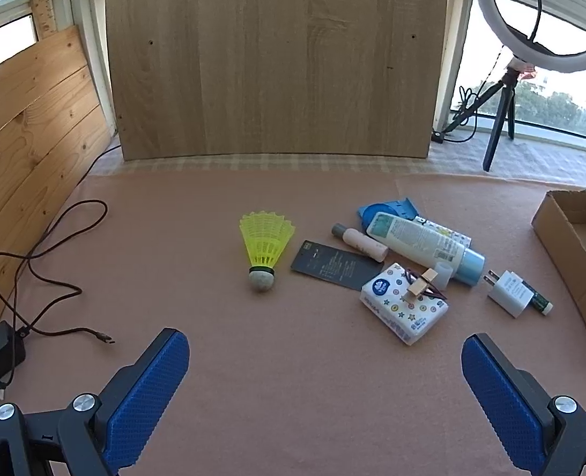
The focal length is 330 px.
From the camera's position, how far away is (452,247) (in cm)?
34.6

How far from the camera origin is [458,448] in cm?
22.2

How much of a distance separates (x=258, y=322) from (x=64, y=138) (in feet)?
1.575

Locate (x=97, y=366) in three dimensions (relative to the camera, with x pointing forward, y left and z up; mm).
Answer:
(288, 212, -136)

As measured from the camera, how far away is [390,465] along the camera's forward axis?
22.1 cm

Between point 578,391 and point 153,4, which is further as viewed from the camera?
point 153,4

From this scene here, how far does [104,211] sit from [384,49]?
498 millimetres

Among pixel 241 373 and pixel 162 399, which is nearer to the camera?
pixel 162 399

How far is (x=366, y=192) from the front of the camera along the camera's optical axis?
46.6 cm

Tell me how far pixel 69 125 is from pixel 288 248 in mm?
468

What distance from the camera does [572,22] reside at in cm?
37.9

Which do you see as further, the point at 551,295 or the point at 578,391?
the point at 551,295

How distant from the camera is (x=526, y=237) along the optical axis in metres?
0.393

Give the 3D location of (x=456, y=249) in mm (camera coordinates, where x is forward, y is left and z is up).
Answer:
(343, -186, -14)

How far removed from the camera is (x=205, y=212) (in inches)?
17.57

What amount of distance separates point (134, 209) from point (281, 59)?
317mm

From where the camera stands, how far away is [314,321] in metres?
0.326
